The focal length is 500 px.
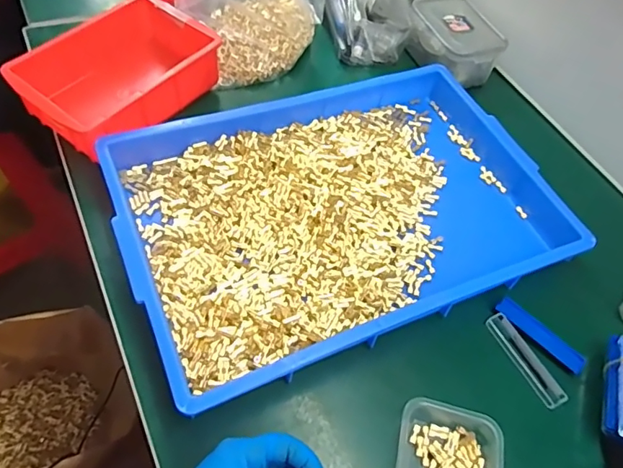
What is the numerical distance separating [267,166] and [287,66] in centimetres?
18.4

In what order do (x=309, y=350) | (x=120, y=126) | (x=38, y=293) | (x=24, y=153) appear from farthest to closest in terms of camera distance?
(x=38, y=293), (x=24, y=153), (x=120, y=126), (x=309, y=350)

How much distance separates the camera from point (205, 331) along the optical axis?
1.394 ft

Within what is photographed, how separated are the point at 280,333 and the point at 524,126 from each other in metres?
0.477

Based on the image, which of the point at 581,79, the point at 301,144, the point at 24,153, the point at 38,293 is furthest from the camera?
the point at 38,293

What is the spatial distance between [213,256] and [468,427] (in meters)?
0.270

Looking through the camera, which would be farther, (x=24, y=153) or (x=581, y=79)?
(x=24, y=153)

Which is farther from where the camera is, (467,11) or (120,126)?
(467,11)

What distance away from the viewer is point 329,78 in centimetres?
69.3

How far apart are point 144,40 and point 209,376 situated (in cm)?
43.3

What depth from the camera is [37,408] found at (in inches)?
42.81

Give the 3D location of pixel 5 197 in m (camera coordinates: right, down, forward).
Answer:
(-0.870, -0.104, 1.425)

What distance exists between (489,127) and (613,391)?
30.8 cm

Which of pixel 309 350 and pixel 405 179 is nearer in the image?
pixel 309 350

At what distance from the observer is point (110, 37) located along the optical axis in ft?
1.943

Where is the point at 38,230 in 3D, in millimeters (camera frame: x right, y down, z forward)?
(-652, -9, 1197)

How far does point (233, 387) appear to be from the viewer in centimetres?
38.4

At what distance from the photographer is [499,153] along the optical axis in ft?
1.919

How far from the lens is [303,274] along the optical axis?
18.78 inches

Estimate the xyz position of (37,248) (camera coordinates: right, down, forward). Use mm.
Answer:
(-659, 34, 1207)

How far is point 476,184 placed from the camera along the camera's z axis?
1.905 ft

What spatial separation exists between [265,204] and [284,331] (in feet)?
0.457

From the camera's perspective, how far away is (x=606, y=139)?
799mm
